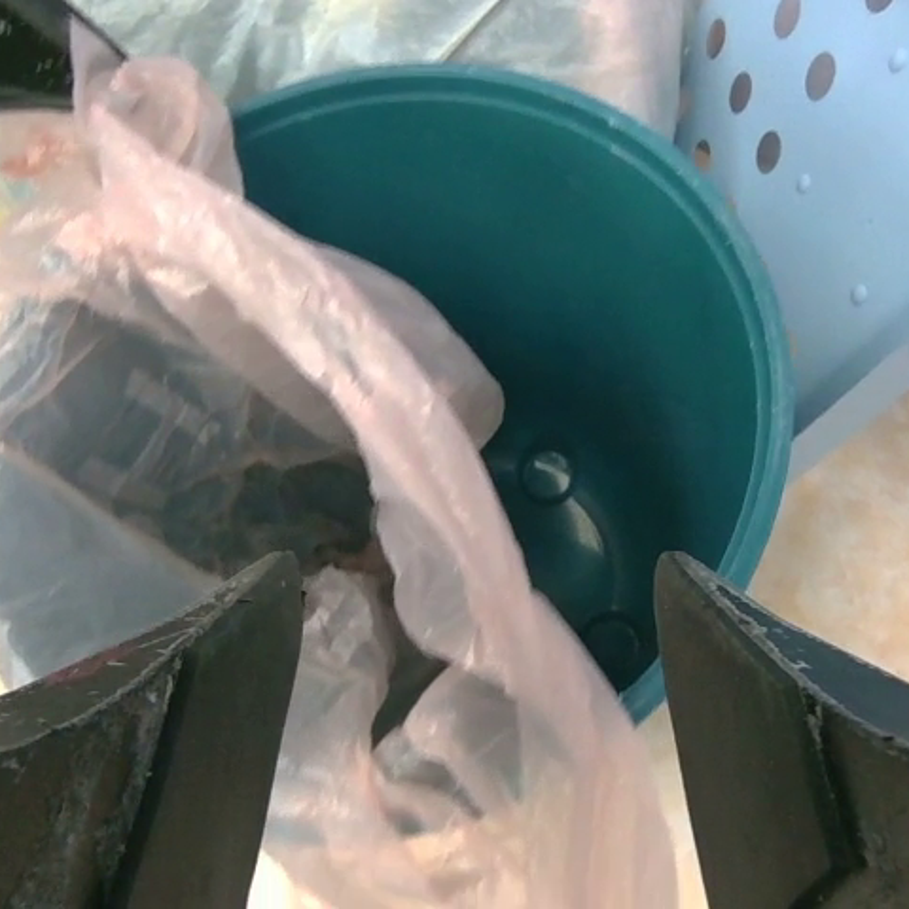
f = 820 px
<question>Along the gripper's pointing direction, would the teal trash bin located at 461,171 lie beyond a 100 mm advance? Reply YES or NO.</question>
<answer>YES</answer>
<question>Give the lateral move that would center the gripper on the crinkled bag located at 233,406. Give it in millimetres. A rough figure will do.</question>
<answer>left: 86</answer>
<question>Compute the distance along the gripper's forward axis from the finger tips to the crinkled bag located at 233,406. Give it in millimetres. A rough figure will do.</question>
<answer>114</answer>
